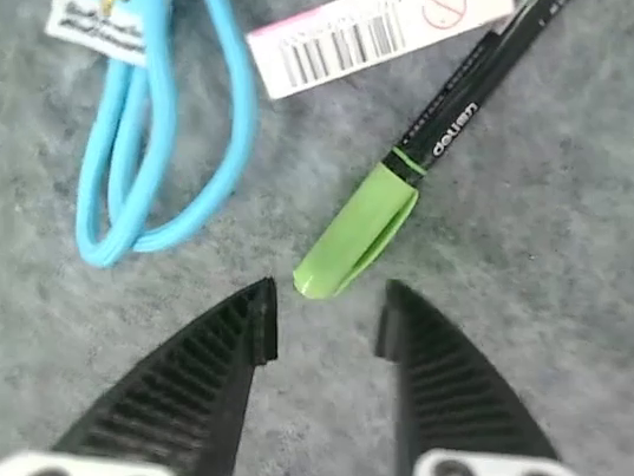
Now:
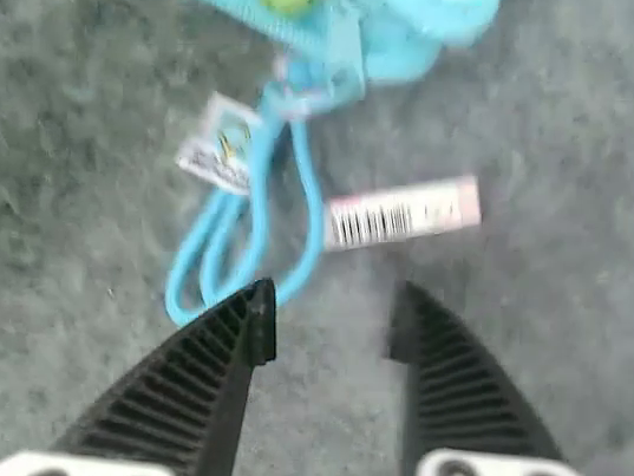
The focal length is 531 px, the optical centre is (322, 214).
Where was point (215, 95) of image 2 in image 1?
out of view
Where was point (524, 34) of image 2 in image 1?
out of view
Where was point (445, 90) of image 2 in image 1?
out of view
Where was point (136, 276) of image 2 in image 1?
[42, 182]
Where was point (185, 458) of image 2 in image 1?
on the gripper
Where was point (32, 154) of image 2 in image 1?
out of view
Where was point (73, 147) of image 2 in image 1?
out of view
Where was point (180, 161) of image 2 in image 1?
[48, 6]
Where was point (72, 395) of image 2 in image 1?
[16, 337]
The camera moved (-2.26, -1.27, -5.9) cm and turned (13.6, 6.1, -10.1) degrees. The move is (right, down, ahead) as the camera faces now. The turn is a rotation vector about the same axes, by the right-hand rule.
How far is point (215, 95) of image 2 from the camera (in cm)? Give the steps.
Same point in image 1: out of view, so can't triangulate
Depth by eye: about 19.2 cm
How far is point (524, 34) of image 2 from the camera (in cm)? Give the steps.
Same point in image 1: out of view, so can't triangulate
Depth by eye: about 20.1 cm
